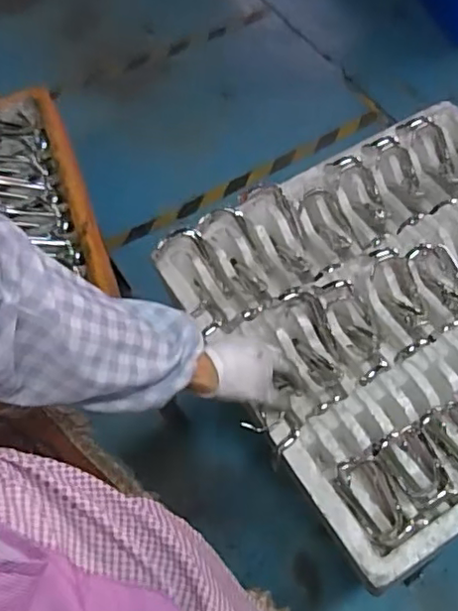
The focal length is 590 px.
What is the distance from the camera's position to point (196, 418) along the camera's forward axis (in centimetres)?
126.7

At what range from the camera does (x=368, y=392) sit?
2.314 feet

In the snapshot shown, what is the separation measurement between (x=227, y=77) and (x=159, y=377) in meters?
1.844

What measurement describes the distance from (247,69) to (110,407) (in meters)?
1.888

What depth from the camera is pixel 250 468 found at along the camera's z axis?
48.40 inches

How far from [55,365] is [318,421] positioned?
1.080 ft

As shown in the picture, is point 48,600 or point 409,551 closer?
point 48,600

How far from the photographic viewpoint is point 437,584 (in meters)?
1.045

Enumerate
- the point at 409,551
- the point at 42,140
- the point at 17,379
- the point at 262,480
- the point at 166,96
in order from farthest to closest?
the point at 166,96
the point at 262,480
the point at 42,140
the point at 409,551
the point at 17,379

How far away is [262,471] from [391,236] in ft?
1.985

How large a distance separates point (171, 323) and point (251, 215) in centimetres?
35.7

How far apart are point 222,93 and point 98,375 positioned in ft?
5.999

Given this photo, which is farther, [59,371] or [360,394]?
[360,394]

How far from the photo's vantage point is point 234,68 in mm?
2215

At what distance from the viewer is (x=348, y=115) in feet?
6.381

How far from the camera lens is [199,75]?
2.256 m

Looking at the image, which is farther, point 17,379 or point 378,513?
point 378,513

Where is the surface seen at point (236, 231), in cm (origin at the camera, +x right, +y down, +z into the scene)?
(1.5, -10.7, 90.1)

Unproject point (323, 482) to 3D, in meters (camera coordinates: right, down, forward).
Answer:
(0.108, 0.203, 0.652)

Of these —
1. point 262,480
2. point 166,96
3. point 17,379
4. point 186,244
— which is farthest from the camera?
point 166,96

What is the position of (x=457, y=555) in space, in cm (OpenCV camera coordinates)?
(45.1, 49.7, 108.1)

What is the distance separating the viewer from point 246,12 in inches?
89.85

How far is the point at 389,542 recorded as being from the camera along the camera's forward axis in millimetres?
613
